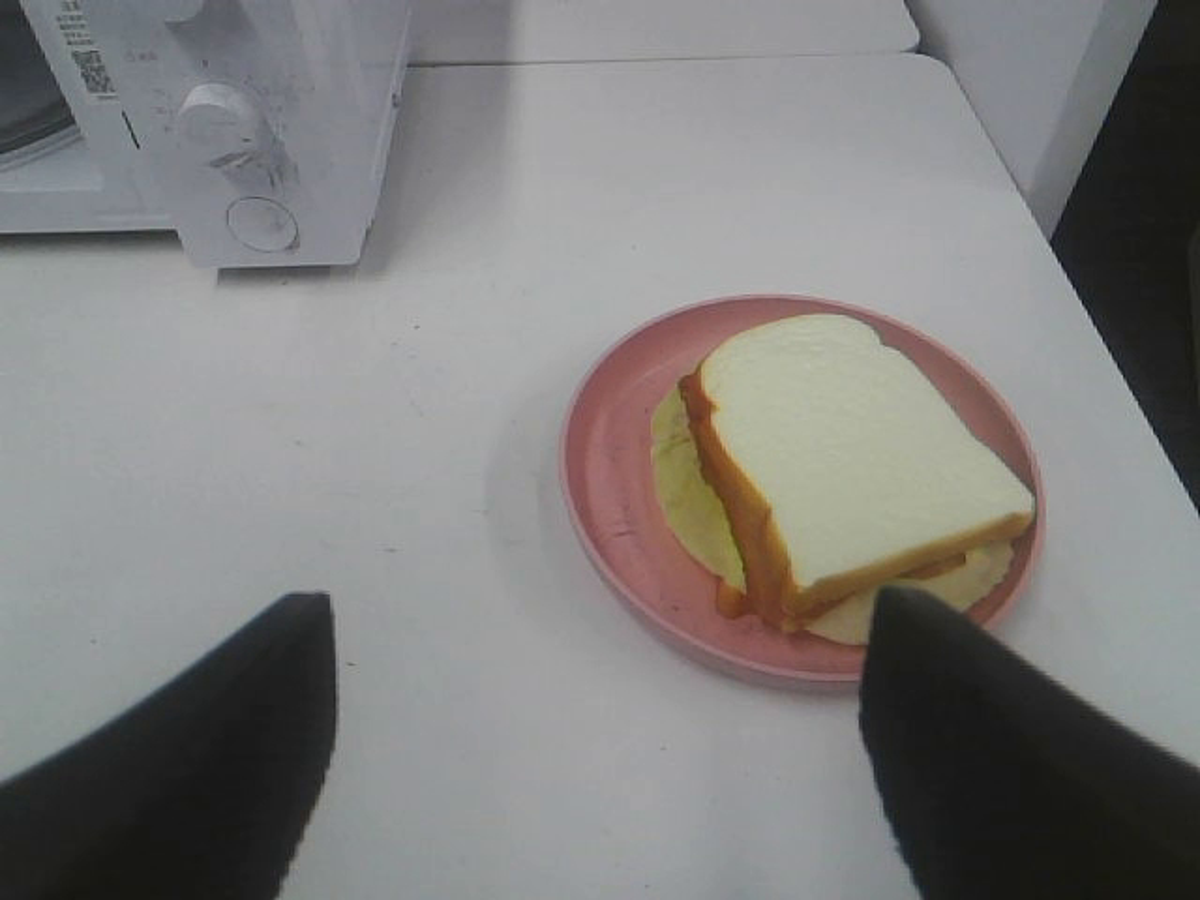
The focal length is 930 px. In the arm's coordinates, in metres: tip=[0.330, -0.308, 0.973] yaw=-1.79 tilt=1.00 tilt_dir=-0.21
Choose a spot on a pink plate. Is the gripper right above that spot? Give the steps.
Pink plate: pixel (610, 471)
Going straight down, the gripper lands: below the picture
Gap right in the picture ≈ 0.010 m
Gap up in the picture ≈ 0.195 m
Picture right, in the arm's axes = (cos(yaw), sin(yaw)) = (cos(-1.79), sin(-1.79)) = (-0.217, -0.976)
Picture up, in the arm's axes = (-sin(yaw), cos(yaw)) = (0.976, -0.217)
Move = gap right * picture right + gap up * picture up = 0.010 * (-0.217, -0.976) + 0.195 * (0.976, -0.217) = (0.188, -0.052) m
Goal = tip + move = (0.330, -0.308) + (0.188, -0.052) = (0.518, -0.360) m
Distance to move = sqrt(0.188^2 + (-0.052)^2) = 0.195 m
Lined up (within 0.02 m)? 0.195 >= 0.02, so no
